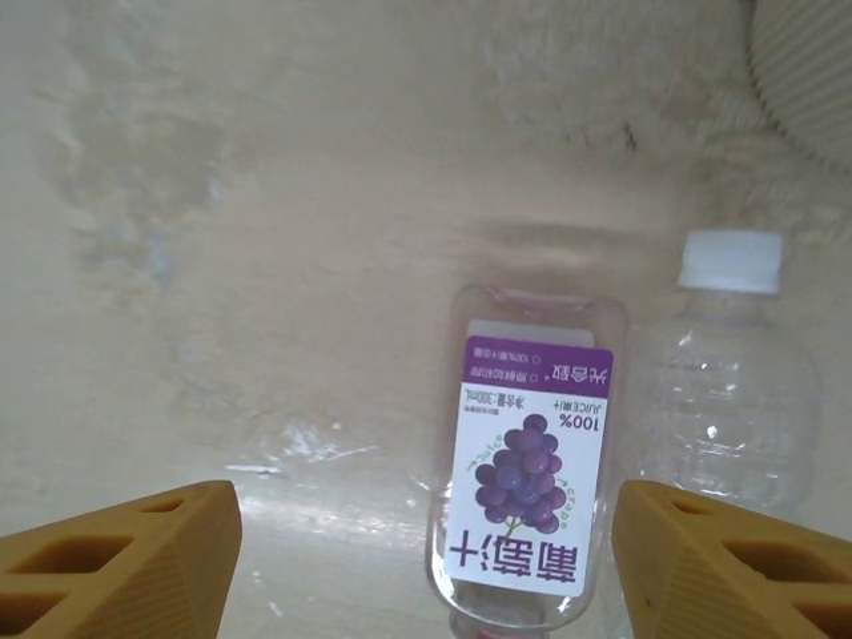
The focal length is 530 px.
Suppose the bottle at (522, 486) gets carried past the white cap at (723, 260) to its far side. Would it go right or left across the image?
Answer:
Right.
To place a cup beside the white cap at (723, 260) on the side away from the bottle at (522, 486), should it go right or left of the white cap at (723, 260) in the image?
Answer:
Right.
